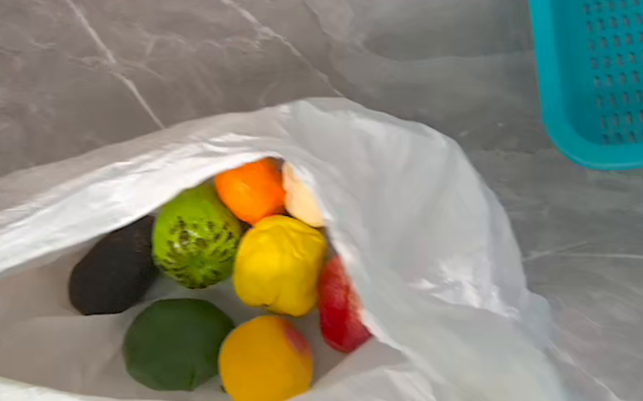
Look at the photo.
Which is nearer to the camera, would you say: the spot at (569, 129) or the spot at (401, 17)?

the spot at (569, 129)

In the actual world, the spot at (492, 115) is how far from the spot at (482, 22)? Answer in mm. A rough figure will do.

81 millimetres

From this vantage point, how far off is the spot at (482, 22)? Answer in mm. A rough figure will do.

462 millimetres

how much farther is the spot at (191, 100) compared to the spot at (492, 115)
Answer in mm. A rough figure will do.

101 millimetres

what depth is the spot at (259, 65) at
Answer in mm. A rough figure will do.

524 millimetres

